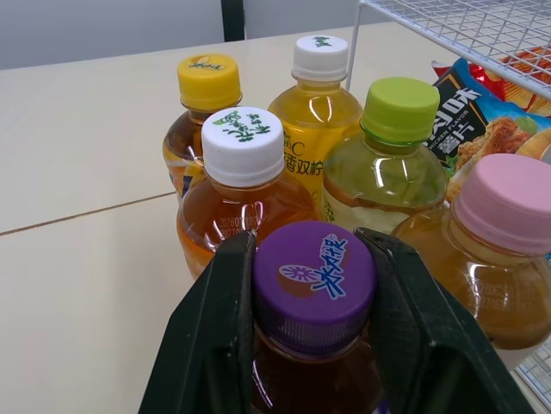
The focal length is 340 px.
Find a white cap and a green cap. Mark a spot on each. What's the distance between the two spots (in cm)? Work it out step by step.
White cap: pixel (242, 137), depth ≈ 11.2 cm
Green cap: pixel (400, 109), depth ≈ 13.2 cm
Offset in the image plane ≈ 6.2 cm
Depth offset = 13.2 - 11.2 = 2.0 cm
Total distance = sqrt(offset in the image plane^2 + depth offset^2) = sqrt(6.2^2 + 2.0^2) = 6.5 cm
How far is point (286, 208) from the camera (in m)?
0.132
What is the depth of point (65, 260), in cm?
25.2
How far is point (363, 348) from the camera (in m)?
0.084
